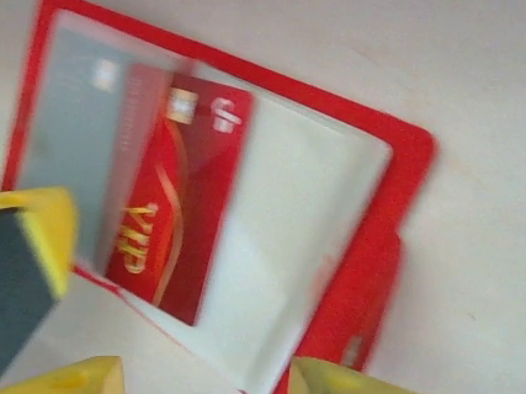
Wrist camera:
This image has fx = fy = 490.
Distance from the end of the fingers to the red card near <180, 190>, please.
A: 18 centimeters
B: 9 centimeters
B
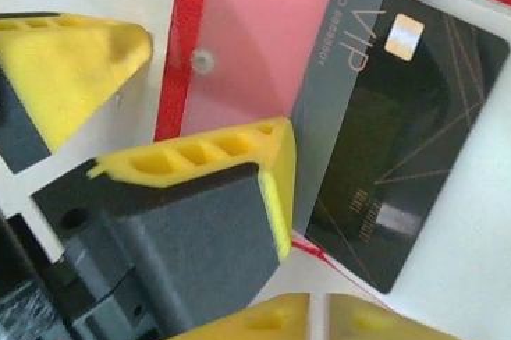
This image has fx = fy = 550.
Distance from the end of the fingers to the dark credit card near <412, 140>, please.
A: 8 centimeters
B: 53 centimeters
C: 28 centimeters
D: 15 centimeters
A
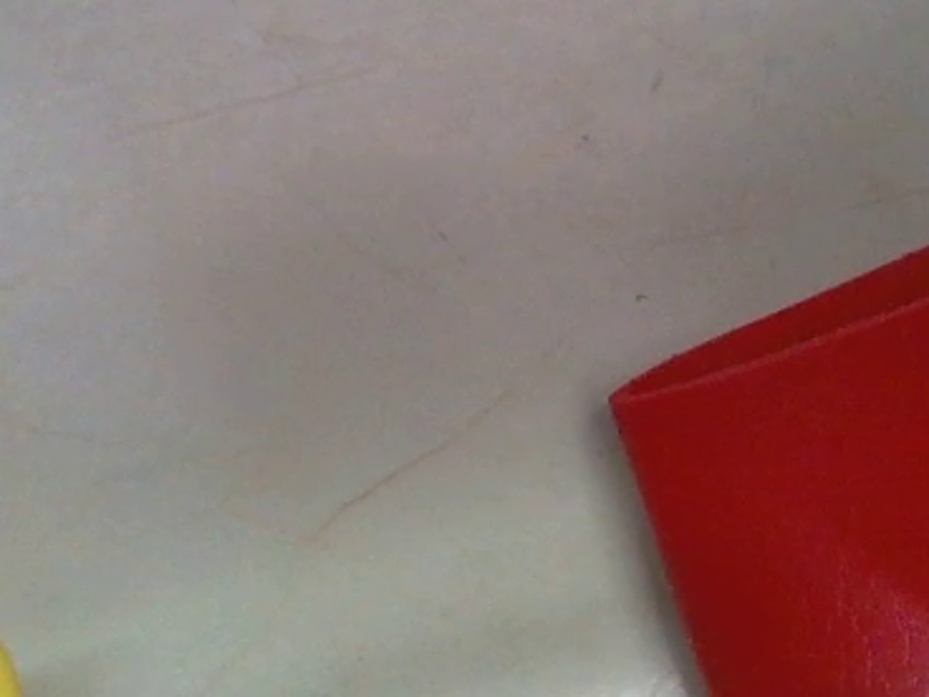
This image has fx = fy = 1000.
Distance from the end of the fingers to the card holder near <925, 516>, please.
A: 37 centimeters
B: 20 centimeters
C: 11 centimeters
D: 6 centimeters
D
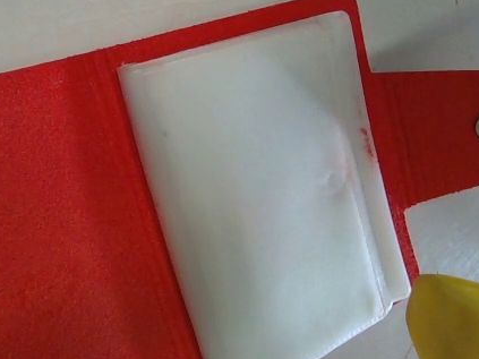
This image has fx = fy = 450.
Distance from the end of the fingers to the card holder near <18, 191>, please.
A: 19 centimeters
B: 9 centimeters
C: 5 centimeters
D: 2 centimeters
C
